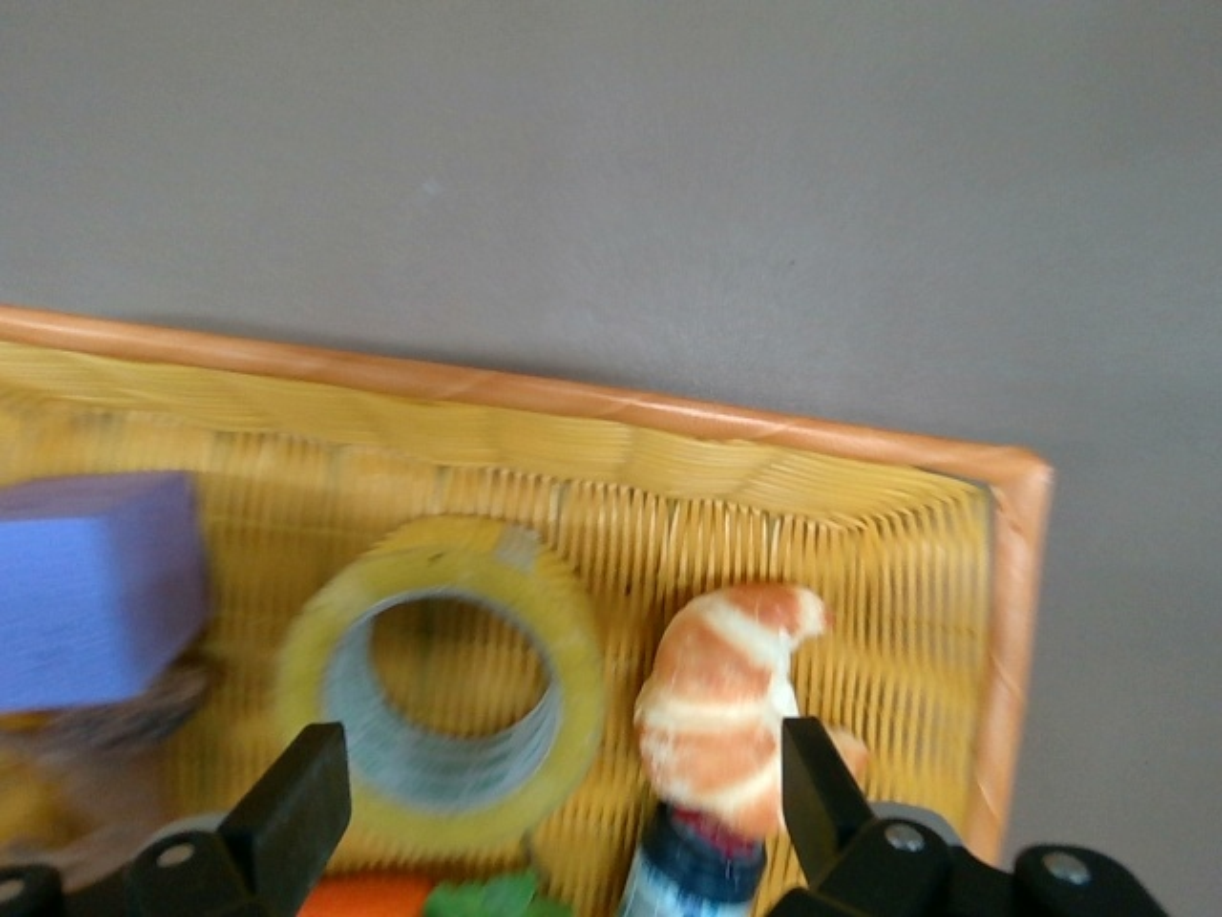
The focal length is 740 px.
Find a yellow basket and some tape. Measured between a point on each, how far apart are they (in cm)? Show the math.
Yellow basket: pixel (316, 449), depth ≈ 27.7 cm
Tape: pixel (430, 791), depth ≈ 26.4 cm
Gap in the image plane ≈ 13.1 cm
Depth gap = 27.7 − 26.4 = 1.3 cm
Distance = √(gap in the image plane² + depth gap²) = √(13.1² + 1.3²) = 13.2 cm
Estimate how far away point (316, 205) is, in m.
0.276
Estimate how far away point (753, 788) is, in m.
0.261
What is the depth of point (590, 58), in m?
0.276
